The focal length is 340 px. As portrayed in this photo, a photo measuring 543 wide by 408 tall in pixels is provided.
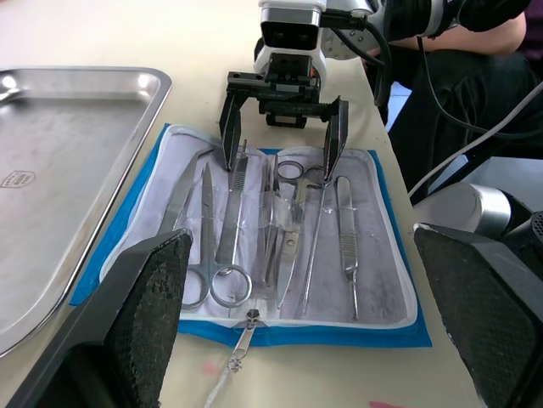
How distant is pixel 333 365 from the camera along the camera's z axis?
16.5 centimetres

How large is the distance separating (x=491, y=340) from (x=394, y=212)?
0.566 ft

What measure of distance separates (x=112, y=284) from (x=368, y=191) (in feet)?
0.690

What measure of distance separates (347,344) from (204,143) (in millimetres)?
187

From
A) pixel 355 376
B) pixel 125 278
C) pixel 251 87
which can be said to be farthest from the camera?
pixel 251 87

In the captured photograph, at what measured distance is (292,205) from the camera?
0.764 feet

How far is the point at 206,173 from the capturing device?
247 mm

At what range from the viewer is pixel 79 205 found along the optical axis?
237 millimetres

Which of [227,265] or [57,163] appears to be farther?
[57,163]

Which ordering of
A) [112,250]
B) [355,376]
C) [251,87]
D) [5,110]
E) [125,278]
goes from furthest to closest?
[5,110], [251,87], [112,250], [355,376], [125,278]

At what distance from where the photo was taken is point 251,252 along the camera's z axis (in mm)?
204

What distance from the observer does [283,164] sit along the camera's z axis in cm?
26.6

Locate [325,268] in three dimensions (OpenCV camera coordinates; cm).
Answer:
(3.2, 3.8, 20.0)

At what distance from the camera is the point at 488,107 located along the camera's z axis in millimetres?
754

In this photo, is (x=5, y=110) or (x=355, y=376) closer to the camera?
(x=355, y=376)

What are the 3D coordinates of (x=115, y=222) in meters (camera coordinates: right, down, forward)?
(-0.099, 0.012, 0.210)

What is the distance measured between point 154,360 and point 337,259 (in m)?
0.149

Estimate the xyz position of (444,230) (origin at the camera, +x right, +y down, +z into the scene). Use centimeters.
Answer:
(4.7, 0.7, 9.0)

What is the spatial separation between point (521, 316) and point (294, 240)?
0.156 metres

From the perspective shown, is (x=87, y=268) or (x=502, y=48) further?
(x=502, y=48)

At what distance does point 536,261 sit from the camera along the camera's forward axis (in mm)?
296

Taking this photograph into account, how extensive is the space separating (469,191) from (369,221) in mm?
249

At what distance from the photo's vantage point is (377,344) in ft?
0.527
